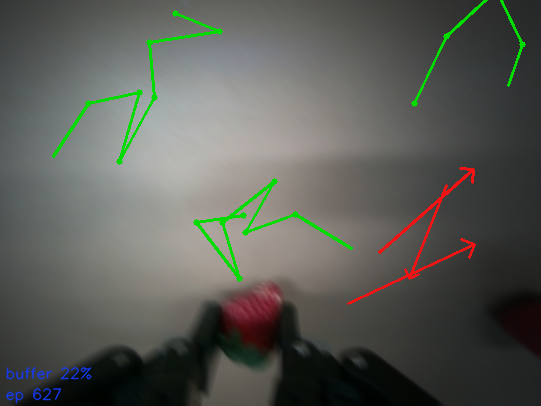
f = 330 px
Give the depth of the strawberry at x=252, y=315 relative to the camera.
14.4 centimetres
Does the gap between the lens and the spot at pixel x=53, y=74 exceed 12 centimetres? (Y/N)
Y
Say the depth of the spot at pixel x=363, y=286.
16.7 centimetres
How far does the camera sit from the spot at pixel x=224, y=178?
15.9 centimetres
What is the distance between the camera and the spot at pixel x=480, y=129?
15.0 centimetres
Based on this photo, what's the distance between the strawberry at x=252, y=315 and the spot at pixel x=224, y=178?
6.5 centimetres
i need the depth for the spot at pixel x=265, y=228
16.3 centimetres
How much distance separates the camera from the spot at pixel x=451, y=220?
15.9 centimetres
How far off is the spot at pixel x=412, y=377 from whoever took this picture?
17.7 centimetres
